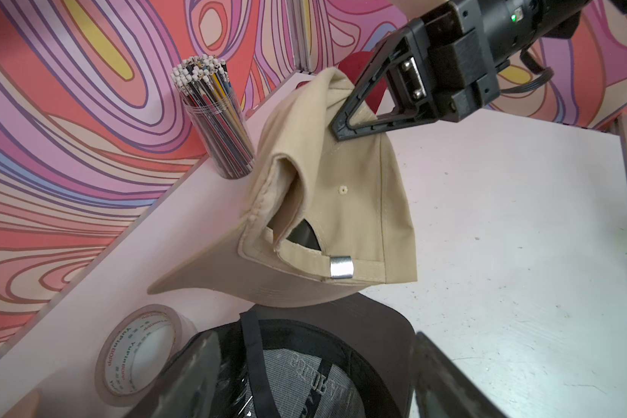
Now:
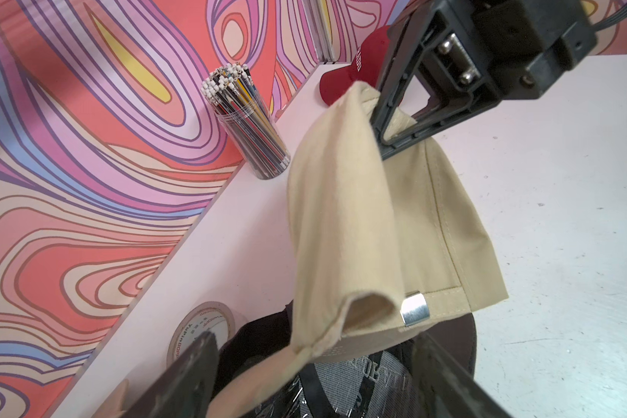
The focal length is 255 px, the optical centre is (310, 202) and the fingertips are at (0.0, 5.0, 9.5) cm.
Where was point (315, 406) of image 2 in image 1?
out of view
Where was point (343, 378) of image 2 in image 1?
[290, 390]
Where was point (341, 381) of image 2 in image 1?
[288, 394]
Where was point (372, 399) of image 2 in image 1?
[318, 411]
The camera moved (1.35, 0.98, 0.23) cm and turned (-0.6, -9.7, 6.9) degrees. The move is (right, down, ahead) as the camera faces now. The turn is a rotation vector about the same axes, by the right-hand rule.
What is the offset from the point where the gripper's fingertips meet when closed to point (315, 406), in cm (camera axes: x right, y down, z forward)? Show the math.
Match in image 1: out of view, so can't triangulate
Depth ≈ 20.1 cm
Right of the camera ≈ 0.4 cm
Down from the camera ≈ 15.1 cm
Offset = (right, down, depth) − fingertips = (0.4, 15.1, 20.1) − (0.0, 5.0, 9.5) = (0.4, 10.1, 10.6) cm
Between the fingers? no
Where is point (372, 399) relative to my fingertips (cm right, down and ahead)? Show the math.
Match in image 1: (318, 411)
Lens distortion: small, but non-square pixels can throw off triangulation
Depth ≈ 25.7 cm
Right of the camera ≈ 6.3 cm
Down from the camera ≈ 18.6 cm
Offset = (right, down, depth) − fingertips = (6.3, 18.6, 25.7) − (0.0, 5.0, 9.5) = (6.3, 13.6, 16.2) cm
Between the fingers? no
